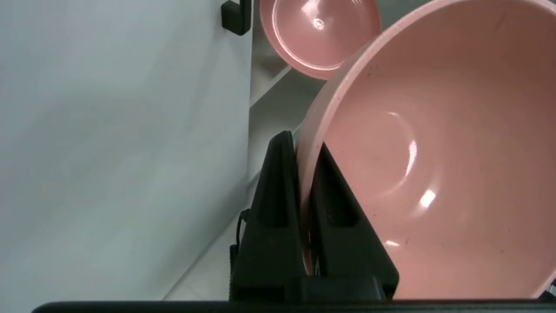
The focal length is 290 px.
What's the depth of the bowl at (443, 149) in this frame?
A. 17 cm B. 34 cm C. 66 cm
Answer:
A
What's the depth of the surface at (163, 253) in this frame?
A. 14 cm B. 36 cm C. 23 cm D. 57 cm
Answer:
B
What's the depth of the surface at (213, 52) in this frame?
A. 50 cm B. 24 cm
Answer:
B
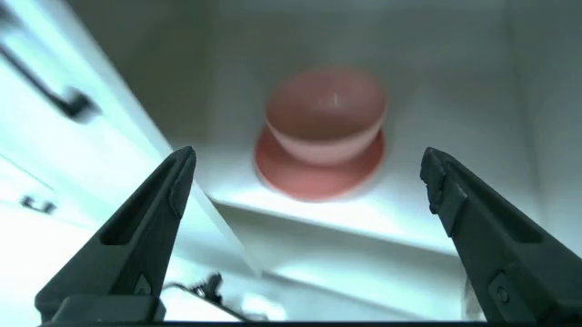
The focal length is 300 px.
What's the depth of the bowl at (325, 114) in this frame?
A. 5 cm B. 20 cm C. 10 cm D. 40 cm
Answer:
D
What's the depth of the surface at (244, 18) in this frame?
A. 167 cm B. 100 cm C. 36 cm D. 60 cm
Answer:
D
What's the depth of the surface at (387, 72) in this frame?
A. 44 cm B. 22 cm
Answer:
A
